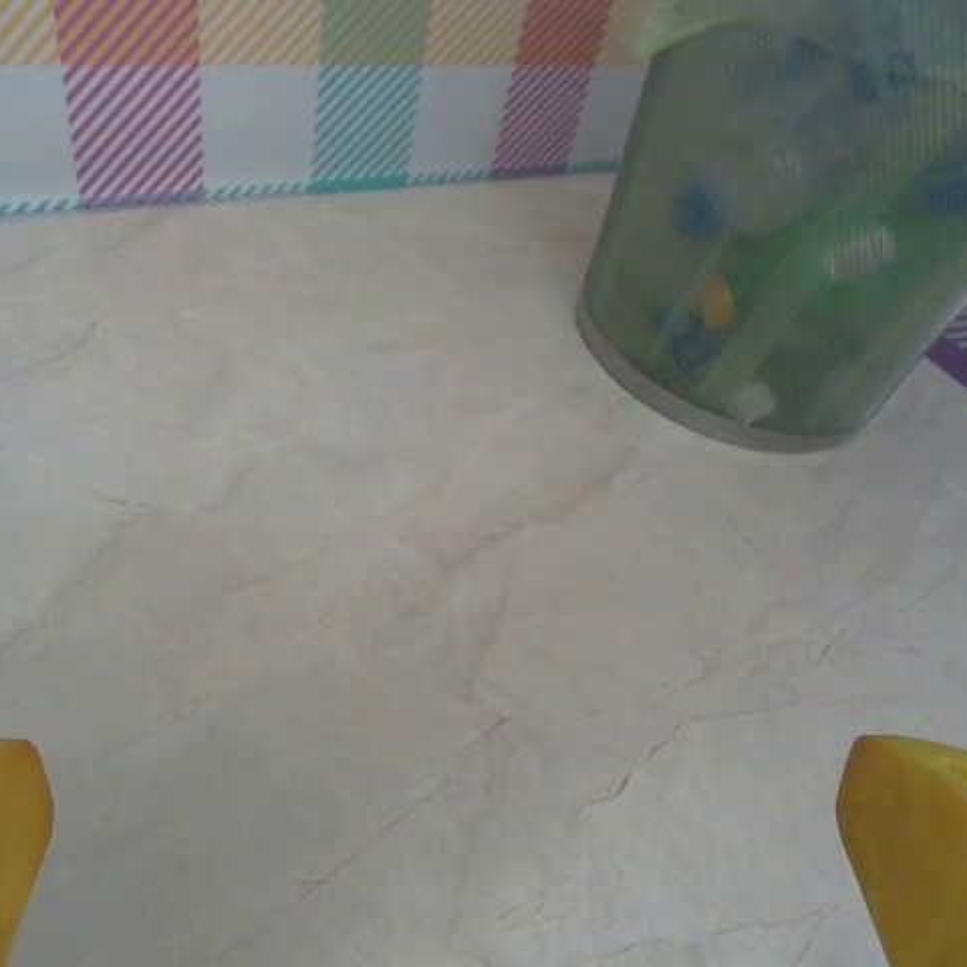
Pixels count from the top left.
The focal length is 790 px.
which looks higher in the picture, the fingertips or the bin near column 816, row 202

the bin near column 816, row 202

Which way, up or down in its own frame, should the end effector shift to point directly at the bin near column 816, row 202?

up

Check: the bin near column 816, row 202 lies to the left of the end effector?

no

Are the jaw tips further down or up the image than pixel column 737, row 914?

up

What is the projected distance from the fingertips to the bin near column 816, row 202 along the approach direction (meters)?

0.332m

